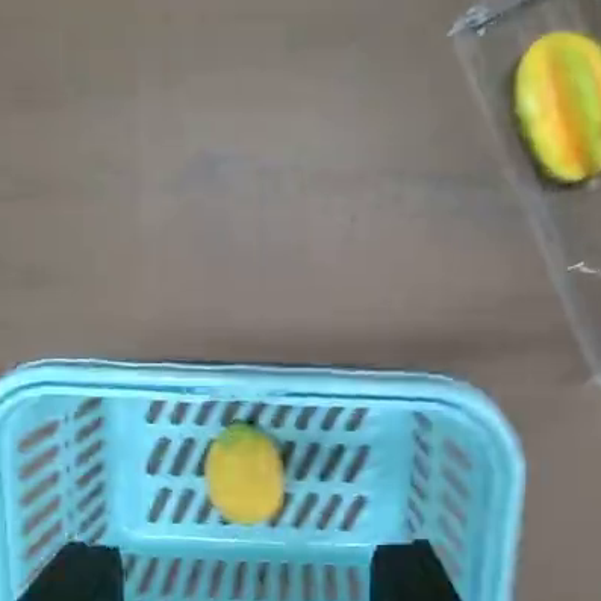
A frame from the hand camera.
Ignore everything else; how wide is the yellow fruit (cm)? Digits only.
6.4
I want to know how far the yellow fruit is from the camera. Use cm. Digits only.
46.4
